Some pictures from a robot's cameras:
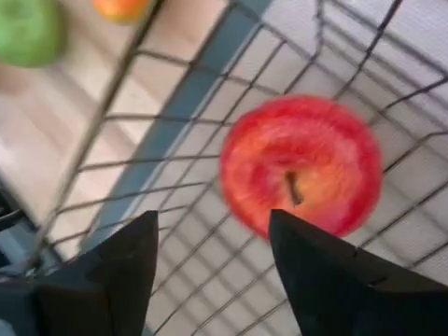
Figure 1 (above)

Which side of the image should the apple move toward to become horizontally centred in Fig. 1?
Left.
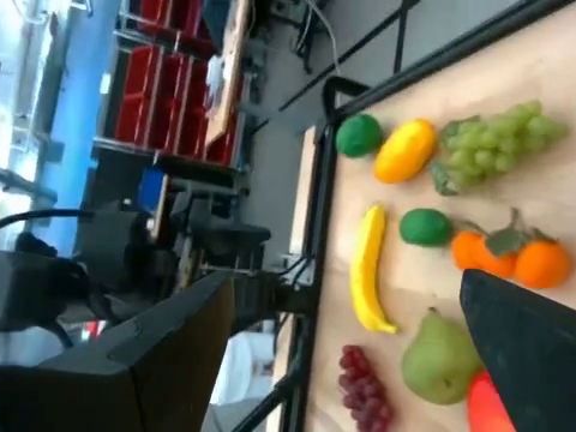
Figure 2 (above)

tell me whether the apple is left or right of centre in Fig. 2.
Right.
